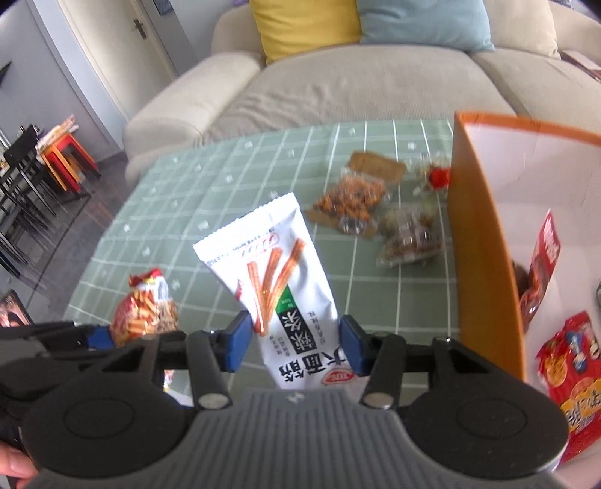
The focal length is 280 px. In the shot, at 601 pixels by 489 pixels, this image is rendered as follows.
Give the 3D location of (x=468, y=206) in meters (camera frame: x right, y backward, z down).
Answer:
(0.136, -0.192, -0.038)

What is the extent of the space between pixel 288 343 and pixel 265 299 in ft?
0.086

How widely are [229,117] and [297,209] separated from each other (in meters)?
0.590

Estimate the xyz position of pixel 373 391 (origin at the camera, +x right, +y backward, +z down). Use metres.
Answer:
(0.019, -0.061, 0.033)

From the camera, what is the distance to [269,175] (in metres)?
0.410

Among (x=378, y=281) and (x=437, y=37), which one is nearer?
(x=378, y=281)

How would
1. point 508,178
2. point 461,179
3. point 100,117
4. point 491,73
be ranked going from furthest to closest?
point 100,117
point 491,73
point 508,178
point 461,179

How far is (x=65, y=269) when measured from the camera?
1.337m

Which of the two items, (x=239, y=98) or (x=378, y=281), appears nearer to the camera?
(x=378, y=281)

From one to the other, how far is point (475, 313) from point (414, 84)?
52.3cm

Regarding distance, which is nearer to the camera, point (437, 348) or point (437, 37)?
point (437, 348)

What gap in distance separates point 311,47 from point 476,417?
3.472 feet

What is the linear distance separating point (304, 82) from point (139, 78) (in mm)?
2290

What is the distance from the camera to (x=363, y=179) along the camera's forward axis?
320 mm

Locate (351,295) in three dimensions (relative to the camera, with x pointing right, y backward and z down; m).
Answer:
(0.050, -0.260, 0.039)

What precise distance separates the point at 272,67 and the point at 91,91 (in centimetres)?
174.3

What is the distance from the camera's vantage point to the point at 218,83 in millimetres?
745

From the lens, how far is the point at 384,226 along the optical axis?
282mm

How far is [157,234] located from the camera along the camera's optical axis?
0.408 meters

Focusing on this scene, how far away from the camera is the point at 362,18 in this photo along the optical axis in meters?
0.663

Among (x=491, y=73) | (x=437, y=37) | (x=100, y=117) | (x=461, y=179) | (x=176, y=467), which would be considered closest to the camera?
(x=176, y=467)

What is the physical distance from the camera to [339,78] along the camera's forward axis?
0.563m

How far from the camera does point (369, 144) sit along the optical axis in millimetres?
392
